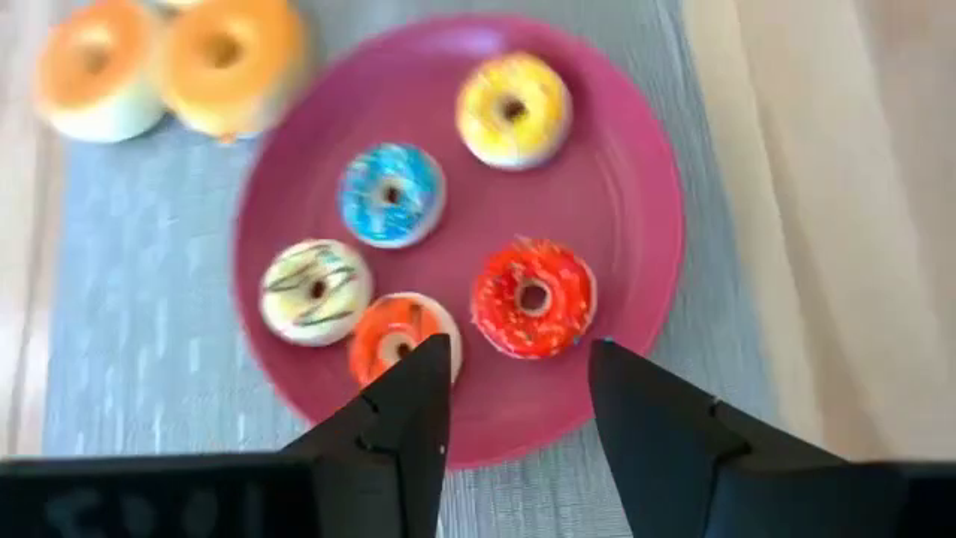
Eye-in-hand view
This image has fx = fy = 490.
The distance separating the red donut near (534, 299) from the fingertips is 4 in.
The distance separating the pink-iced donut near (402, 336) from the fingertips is 4 in.
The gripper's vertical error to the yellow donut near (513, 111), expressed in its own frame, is 2 in up.
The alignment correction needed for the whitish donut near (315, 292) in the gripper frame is 3 in to the left and 1 in down.
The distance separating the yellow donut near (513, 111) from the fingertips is 6 in.
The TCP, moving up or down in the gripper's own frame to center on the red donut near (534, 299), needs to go 1 in down.
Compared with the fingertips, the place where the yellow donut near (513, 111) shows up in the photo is higher.
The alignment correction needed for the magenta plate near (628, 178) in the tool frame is 2 in to the right and 1 in up.
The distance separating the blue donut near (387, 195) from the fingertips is 5 in.
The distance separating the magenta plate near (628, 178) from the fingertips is 5 in.
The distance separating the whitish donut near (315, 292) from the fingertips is 6 in.
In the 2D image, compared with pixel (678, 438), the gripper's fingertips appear higher.
